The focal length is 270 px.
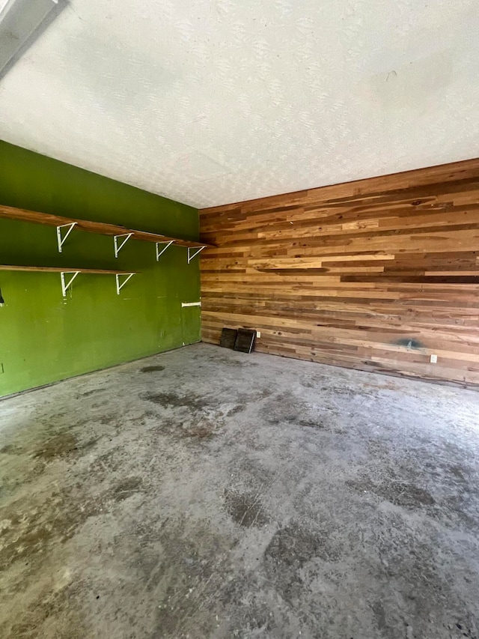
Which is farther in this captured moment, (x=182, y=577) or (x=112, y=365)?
(x=112, y=365)

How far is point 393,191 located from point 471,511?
3439 mm

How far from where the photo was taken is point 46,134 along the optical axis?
2.55 metres

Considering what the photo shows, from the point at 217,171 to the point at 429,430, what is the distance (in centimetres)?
360

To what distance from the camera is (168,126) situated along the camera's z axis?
239 centimetres

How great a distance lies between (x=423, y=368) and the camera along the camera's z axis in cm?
350

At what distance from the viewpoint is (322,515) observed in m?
1.52

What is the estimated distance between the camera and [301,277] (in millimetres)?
4344

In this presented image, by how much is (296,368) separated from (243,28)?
353cm

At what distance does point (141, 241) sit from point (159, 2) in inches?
125

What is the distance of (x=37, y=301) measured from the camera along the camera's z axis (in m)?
3.12

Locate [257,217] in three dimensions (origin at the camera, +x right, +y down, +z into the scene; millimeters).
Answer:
(301, -1743, 4645)

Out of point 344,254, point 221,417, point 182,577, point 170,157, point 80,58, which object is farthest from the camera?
point 344,254

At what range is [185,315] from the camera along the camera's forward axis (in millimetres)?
5191

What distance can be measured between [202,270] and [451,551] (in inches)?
194

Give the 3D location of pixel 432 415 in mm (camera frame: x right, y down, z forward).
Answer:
(1881, 935, 2646)

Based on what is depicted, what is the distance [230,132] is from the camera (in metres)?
2.49

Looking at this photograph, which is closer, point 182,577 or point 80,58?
point 182,577

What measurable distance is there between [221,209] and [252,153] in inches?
85.2

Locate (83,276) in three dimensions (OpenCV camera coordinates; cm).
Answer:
(-204, -56, 355)

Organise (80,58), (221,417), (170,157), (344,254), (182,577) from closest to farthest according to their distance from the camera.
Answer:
(182,577) → (80,58) → (221,417) → (170,157) → (344,254)

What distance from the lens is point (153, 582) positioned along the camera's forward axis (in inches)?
46.3

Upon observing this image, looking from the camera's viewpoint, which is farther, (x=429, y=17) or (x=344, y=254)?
(x=344, y=254)
